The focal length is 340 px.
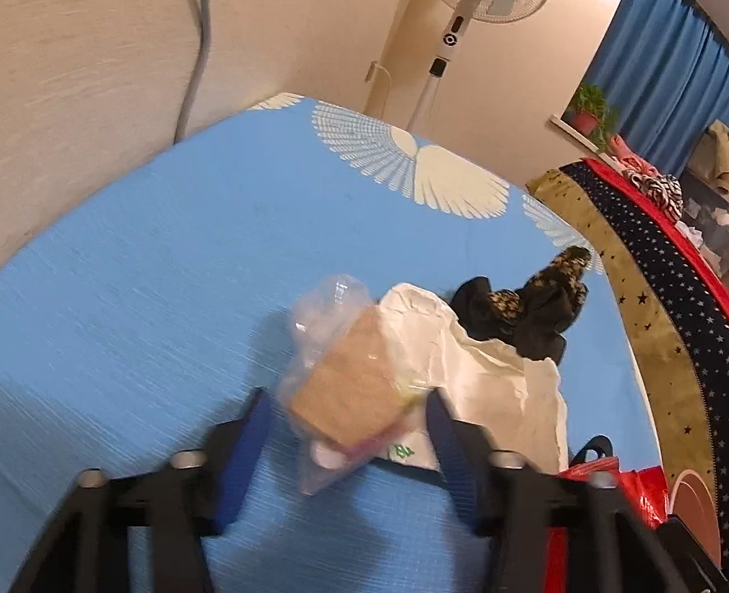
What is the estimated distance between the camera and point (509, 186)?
0.42m

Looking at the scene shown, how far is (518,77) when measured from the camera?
1.09 metres

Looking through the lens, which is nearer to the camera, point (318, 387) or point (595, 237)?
point (318, 387)

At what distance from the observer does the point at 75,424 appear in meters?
0.09

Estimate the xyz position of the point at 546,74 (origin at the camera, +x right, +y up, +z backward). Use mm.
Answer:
(767, 928, -1054)

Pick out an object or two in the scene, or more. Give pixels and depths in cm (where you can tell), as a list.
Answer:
- white crumpled wrapper (494, 374): 17.3 cm
- clear plastic bag (344, 385)

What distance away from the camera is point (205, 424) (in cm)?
11.1

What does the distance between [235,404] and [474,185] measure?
1.227 ft

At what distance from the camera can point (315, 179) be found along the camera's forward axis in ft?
0.87

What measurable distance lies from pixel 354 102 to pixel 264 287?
1071 mm

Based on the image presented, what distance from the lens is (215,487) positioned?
0.215 ft

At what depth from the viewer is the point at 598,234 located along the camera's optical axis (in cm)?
67.9

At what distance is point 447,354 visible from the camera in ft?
0.53

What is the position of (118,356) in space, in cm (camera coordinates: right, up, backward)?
(-9.9, -2.4, -11.1)

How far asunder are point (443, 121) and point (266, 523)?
58.95 inches

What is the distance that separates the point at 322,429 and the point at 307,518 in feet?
0.12

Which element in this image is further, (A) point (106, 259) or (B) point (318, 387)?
(A) point (106, 259)

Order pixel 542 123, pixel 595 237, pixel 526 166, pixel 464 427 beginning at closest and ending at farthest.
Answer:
pixel 464 427
pixel 595 237
pixel 542 123
pixel 526 166
